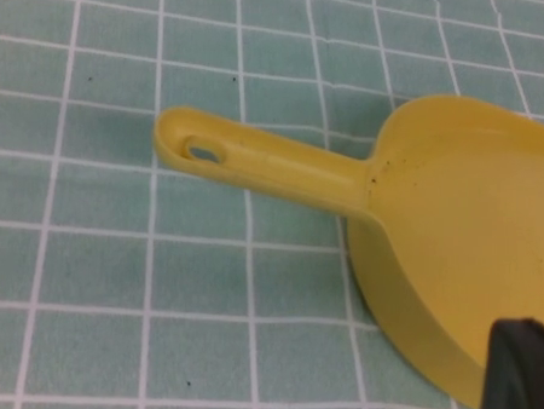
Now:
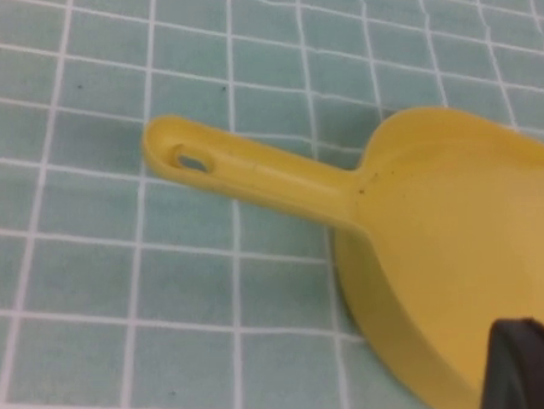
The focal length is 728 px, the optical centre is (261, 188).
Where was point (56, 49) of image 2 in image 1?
[66, 41]
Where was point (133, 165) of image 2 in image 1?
[145, 156]
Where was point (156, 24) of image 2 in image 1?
[166, 16]
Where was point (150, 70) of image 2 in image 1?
[160, 62]
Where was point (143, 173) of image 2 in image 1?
[155, 165]
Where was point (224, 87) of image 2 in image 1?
[234, 78]
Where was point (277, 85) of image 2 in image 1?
[288, 75]
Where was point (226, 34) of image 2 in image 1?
[236, 24]
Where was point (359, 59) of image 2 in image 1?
[370, 48]
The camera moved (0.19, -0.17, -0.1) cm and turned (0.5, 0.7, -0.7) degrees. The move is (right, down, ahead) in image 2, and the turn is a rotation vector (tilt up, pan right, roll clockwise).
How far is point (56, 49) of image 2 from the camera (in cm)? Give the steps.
Same point in image 1: (66, 41)
Lens distortion: small
With the camera's turn undone = (66, 41) rotated by (-0.5, -0.7, 0.7) degrees = (59, 45)
Parallax in y = 45 - 49 = -4 px, too small to triangulate
Depth by eye ~ 43.4 cm
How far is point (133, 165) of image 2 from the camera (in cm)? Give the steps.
Same point in image 1: (145, 156)
Lens distortion: small
With the camera's turn undone = (145, 156) rotated by (-0.5, -0.7, 0.7) degrees = (136, 161)
Parallax in y = 161 - 165 = -4 px, too small to triangulate
Depth by eye ~ 39.7 cm
